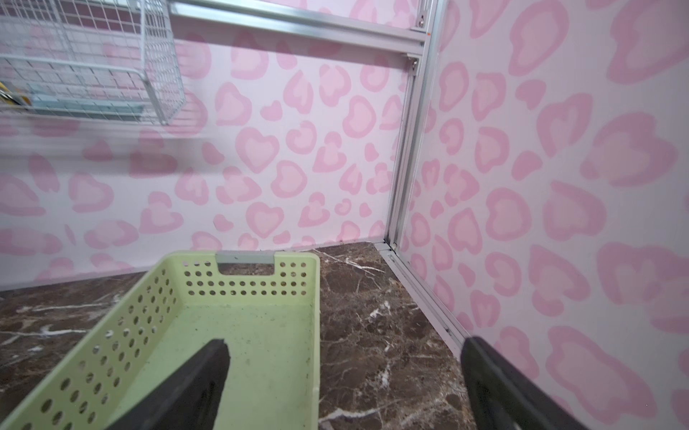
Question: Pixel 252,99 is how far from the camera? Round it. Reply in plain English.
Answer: Pixel 252,99 sits 40 centimeters from the camera.

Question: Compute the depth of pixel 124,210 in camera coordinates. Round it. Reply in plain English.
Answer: From the lens, pixel 124,210 is about 41 centimeters away.

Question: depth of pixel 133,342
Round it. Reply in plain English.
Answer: The distance from the camera to pixel 133,342 is 27 centimeters.

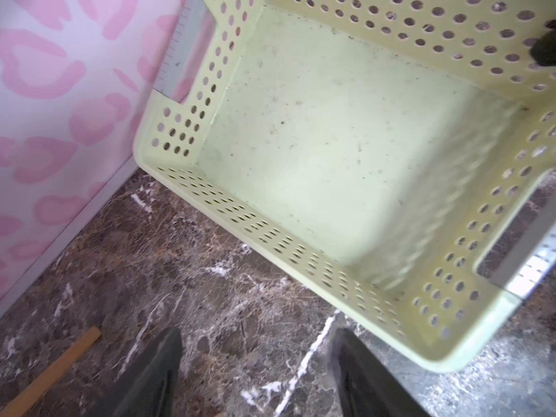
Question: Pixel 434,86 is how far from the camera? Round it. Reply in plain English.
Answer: Pixel 434,86 sits 23 centimeters from the camera.

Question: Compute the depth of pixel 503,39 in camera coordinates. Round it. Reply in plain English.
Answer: From the lens, pixel 503,39 is about 18 centimeters away.

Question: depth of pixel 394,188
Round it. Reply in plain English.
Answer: The distance from the camera to pixel 394,188 is 24 centimeters.

